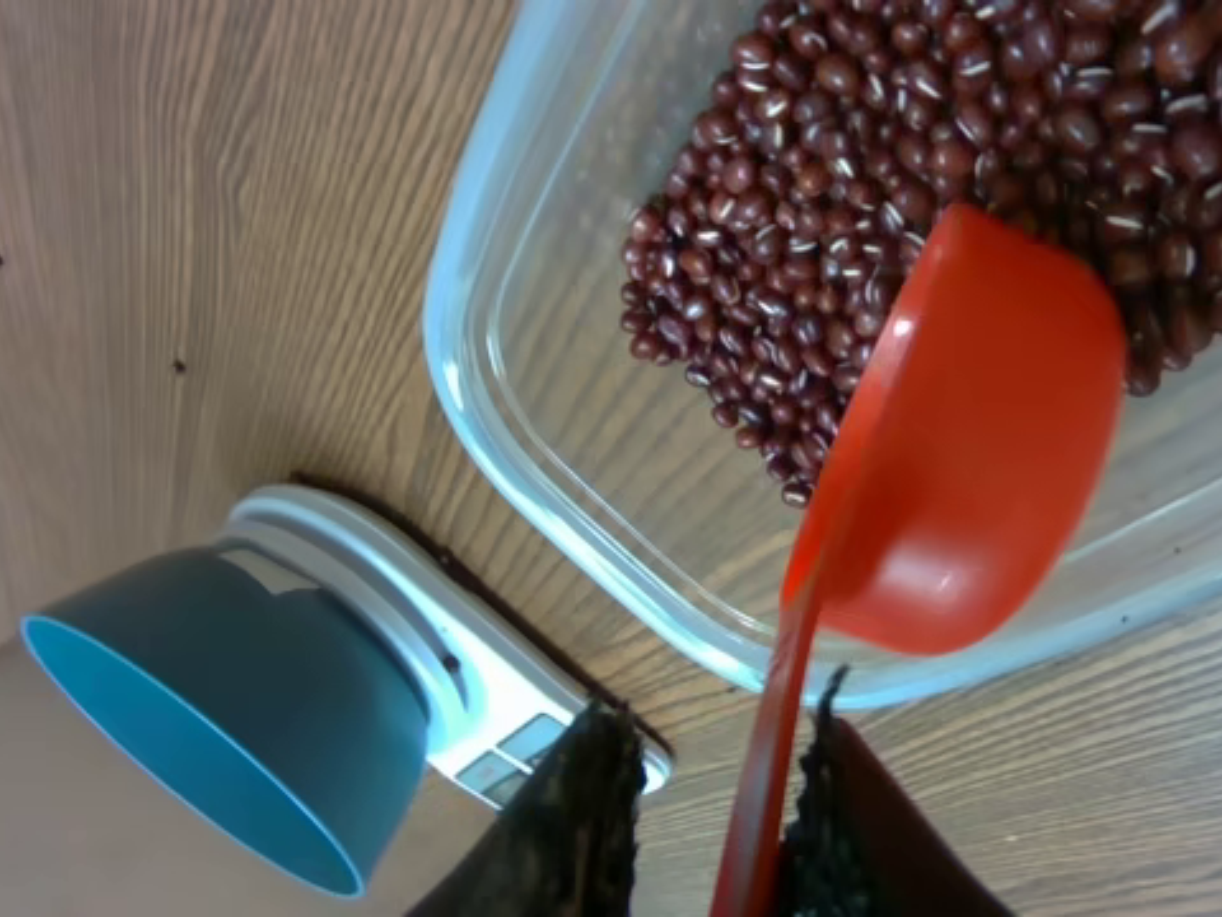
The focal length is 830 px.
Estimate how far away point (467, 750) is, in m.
0.404
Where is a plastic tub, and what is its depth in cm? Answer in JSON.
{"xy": [599, 411], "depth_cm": 25.4}
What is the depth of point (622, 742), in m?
0.084
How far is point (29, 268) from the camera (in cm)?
37.0
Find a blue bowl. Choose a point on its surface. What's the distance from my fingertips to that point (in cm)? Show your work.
Where the fingertips would meet: pixel (730, 758), depth ≈ 9.5 cm
Blue bowl: pixel (220, 671), depth ≈ 27.5 cm
Ahead = object depth - fingertip depth = 27.5 - 9.5 = 18.0 cm
Right of the fingertips ≈ -17.1 cm
Down from the fingertips ≈ 3.8 cm
Total distance = √(ahead² + right² + down²) = √(18.0² + (-17.1)² + 3.8²) = 25.1 cm
